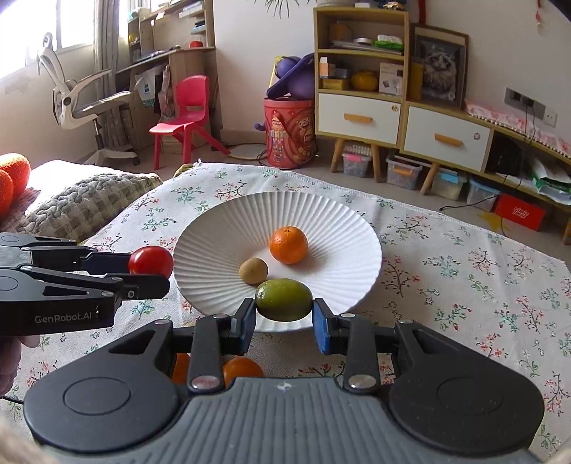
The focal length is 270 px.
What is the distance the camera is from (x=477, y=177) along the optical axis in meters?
0.936

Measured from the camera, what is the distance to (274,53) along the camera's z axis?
1209 mm

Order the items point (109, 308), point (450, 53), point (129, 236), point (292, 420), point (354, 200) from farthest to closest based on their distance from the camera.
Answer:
point (450, 53)
point (354, 200)
point (129, 236)
point (109, 308)
point (292, 420)

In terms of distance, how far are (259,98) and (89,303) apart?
1.603 metres

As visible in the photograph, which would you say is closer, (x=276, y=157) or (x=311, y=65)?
(x=311, y=65)

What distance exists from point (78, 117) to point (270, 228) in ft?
5.266

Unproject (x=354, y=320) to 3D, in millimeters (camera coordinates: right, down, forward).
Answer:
(26, 29, 93)

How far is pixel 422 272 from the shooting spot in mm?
281

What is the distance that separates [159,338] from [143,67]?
82.19 inches

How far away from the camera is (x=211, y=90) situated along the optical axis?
5.078 feet

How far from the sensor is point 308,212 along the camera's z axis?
1.074 feet

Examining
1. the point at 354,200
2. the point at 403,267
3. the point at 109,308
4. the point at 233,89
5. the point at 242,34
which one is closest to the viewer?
the point at 109,308

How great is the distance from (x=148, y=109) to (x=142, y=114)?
2.38 inches

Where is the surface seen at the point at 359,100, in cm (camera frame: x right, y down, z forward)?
(31.8, -58.9, 95.6)

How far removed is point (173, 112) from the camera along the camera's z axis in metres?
1.406

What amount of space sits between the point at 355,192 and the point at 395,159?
0.812 metres

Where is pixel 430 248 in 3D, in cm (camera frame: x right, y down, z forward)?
(19.7, 0.7, 31.6)

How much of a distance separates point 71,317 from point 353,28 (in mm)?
1416

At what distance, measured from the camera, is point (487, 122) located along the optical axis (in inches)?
29.37

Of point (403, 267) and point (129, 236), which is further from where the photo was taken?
point (129, 236)

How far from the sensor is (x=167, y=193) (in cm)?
41.5

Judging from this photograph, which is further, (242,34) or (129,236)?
(242,34)

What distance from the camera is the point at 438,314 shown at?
9.19 inches
